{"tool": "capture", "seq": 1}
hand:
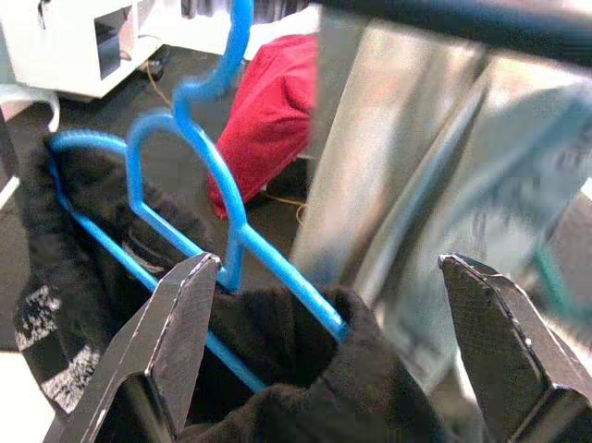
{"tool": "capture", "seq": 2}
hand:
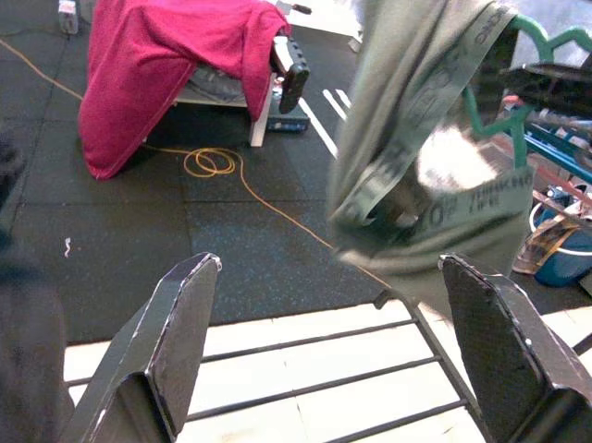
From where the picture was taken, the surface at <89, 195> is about one thousand seventy-seven millimetres away.
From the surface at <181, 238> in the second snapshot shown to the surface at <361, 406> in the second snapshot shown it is six hundred forty-three millimetres.
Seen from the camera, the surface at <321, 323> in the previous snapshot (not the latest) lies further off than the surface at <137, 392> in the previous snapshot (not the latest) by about seventy-four millimetres.
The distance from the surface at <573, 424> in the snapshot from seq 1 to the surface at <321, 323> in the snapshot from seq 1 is eighty-two millimetres.
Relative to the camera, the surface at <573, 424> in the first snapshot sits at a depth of seventy millimetres.
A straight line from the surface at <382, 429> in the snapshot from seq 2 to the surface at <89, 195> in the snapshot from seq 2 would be nine hundred ninety-four millimetres long.
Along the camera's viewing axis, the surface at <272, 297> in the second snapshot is one thousand twenty-six millimetres out.
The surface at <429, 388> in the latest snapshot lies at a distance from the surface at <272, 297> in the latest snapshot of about four hundred sixty-nine millimetres.
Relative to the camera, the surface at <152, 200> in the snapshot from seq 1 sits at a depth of two hundred ten millimetres.
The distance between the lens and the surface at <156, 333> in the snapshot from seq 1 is seventy-four millimetres.
